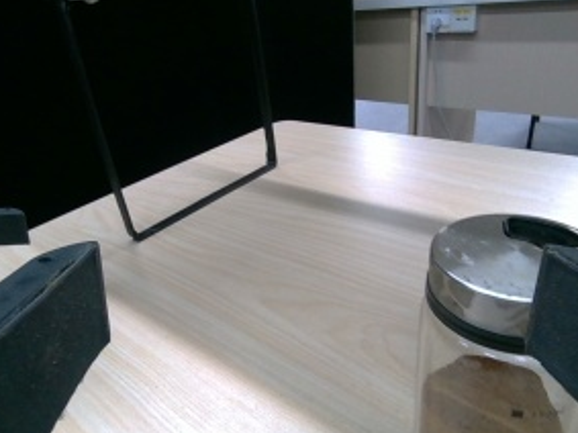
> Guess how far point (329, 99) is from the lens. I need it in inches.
58.0
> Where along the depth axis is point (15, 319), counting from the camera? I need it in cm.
6.3
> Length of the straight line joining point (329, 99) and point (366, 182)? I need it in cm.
106.8
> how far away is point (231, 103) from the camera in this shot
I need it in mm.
1337
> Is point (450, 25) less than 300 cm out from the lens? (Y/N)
Y
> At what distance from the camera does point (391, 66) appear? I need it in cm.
180.9
